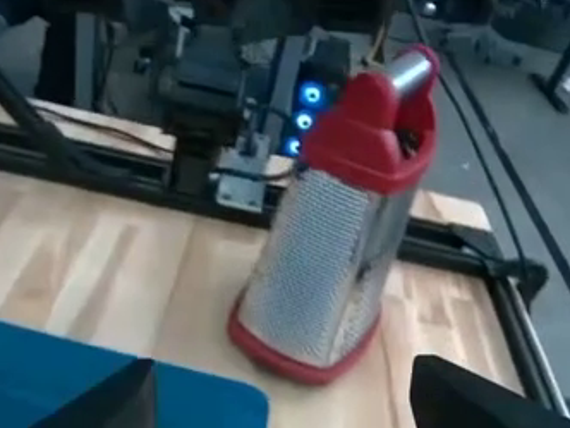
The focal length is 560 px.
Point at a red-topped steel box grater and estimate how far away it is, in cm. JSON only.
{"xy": [337, 246], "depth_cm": 40.5}
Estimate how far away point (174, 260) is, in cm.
57.7
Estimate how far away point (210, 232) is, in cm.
62.5
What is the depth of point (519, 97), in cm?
382.8
